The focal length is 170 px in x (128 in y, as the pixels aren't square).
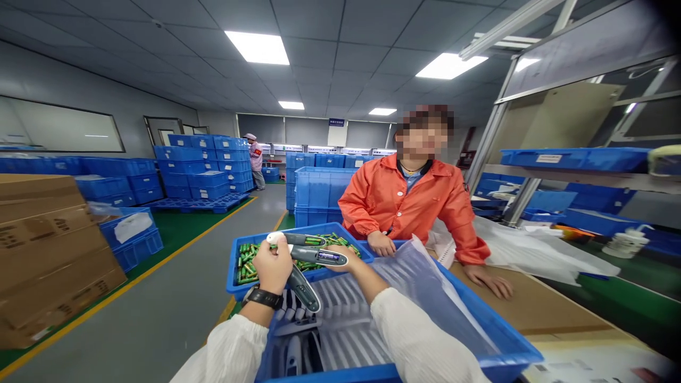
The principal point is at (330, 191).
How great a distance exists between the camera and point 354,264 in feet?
1.230

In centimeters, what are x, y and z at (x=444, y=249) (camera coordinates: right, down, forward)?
(51.8, 34.8, 75.1)

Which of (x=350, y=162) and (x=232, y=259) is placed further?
(x=350, y=162)

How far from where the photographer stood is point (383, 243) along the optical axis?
2.033ft

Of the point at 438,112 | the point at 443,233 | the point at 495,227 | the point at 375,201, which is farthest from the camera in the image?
the point at 495,227

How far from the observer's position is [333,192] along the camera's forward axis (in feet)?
3.251

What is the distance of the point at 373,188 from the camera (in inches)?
27.87

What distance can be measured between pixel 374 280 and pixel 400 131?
65.2 cm

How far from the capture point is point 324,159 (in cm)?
224.0

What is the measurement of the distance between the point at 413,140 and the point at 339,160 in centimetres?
168.5

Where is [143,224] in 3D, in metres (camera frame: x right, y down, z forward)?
(-1.701, 0.399, 1.507)

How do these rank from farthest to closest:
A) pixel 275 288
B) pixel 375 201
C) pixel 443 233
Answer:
pixel 443 233 > pixel 375 201 > pixel 275 288

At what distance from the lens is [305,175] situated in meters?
0.938

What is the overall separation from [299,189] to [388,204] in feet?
1.739

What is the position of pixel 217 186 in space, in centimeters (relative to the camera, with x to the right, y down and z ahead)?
(-208.9, -13.3, 304.8)

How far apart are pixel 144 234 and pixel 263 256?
1.974m

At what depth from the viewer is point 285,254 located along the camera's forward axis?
357 mm

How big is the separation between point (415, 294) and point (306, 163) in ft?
6.451

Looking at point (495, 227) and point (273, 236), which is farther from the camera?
point (495, 227)

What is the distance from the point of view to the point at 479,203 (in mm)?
1158

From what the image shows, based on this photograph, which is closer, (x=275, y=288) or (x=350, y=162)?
(x=275, y=288)

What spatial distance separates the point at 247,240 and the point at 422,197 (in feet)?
2.226

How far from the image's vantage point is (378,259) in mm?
674
